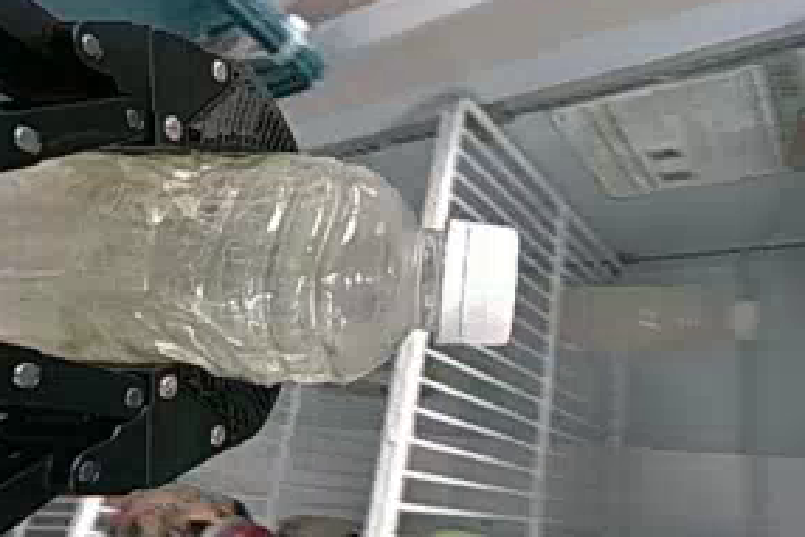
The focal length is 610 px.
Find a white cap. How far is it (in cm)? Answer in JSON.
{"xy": [479, 246], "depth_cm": 14.9}
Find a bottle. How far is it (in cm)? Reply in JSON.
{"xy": [251, 265], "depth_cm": 13.0}
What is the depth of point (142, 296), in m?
0.130
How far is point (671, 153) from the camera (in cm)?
45.5
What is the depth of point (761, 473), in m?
0.525
